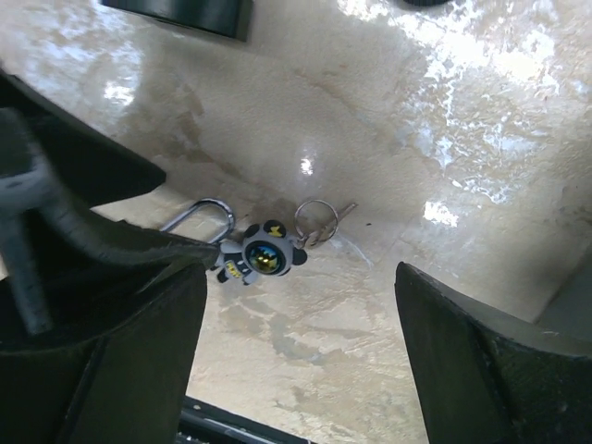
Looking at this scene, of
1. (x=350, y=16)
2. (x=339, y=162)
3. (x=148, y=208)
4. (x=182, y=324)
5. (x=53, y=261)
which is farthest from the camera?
(x=148, y=208)

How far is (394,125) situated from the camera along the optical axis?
0.165 metres

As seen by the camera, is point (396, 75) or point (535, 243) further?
point (535, 243)

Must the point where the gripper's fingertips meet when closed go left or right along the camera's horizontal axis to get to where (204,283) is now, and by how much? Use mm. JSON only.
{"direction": "left", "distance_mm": 39}

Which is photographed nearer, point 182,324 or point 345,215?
point 182,324

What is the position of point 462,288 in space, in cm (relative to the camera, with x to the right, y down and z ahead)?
(8.5, 3.2, 19.4)

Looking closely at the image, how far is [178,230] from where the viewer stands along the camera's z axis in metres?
0.207

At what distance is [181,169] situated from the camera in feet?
0.627

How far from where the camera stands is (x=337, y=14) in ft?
0.492

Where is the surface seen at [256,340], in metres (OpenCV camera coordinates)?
(-0.030, 0.073, 0.233)

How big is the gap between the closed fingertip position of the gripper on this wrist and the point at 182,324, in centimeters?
5.1

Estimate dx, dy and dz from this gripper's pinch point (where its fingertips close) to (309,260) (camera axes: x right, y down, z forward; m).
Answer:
(0.005, 0.000, 0.052)

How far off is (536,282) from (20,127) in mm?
215

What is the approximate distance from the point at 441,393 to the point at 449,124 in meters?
0.114

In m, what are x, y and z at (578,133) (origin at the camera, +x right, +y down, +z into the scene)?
(0.118, -0.040, 0.154)

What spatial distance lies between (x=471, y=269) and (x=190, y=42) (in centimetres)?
17.7

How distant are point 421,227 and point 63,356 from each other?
0.160 meters

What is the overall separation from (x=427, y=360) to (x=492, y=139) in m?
0.106

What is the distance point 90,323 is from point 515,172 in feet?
0.573

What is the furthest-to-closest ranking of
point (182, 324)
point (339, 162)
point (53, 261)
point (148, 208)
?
1. point (148, 208)
2. point (339, 162)
3. point (182, 324)
4. point (53, 261)

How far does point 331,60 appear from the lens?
6.21 inches

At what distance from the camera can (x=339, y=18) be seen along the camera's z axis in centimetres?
15.1

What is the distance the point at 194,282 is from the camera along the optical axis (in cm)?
13.2

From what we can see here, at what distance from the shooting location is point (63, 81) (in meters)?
0.181

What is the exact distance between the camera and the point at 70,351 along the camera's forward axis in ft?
0.209

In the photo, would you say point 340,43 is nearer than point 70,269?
No

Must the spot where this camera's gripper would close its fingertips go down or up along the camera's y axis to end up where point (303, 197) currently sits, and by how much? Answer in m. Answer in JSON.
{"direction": "up", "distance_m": 0.033}
